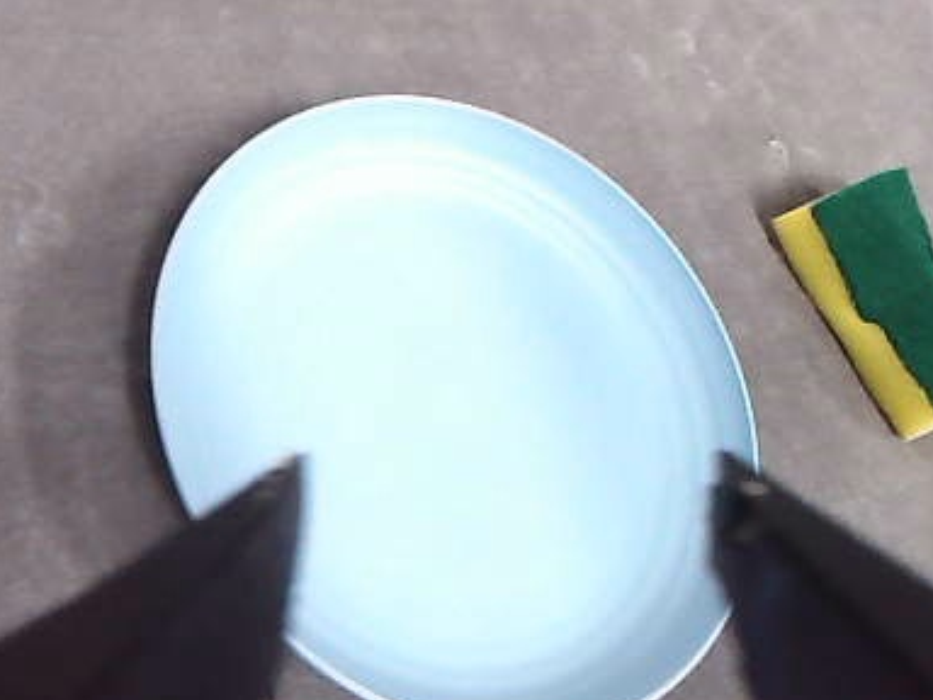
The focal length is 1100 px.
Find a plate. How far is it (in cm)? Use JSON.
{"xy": [411, 297], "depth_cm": 35.4}
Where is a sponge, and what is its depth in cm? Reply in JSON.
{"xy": [931, 353], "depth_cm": 43.7}
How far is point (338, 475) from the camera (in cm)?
31.4
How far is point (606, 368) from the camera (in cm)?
37.8
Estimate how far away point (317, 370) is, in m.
0.326
